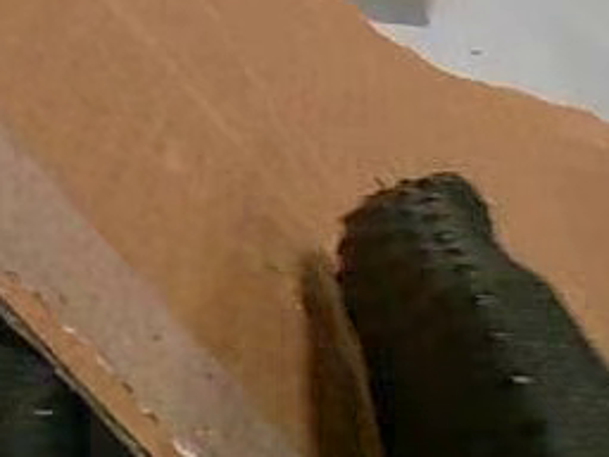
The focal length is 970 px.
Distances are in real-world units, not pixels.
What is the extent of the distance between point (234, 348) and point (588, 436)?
2.9cm

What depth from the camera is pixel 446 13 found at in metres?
0.212

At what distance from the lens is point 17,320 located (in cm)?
6.9

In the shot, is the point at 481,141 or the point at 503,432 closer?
the point at 503,432

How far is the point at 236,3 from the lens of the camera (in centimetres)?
15.5

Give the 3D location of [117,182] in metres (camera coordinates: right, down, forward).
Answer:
(-0.017, -0.004, 0.085)

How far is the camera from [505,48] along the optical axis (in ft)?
0.690

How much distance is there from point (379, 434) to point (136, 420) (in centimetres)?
2.5

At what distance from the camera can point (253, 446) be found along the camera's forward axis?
77 mm

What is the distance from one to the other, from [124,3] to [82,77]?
0.027m

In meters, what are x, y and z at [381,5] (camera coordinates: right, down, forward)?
(0.016, -0.046, 0.201)

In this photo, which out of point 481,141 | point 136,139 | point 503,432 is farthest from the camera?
point 481,141

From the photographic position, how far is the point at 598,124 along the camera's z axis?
7.89 inches

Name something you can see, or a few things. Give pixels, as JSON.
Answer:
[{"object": "cardboard", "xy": [405, 158]}]

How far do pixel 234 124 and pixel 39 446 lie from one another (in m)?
0.063

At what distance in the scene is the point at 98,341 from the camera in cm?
7.2

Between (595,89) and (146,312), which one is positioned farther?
(595,89)

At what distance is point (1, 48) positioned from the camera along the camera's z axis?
0.082 meters
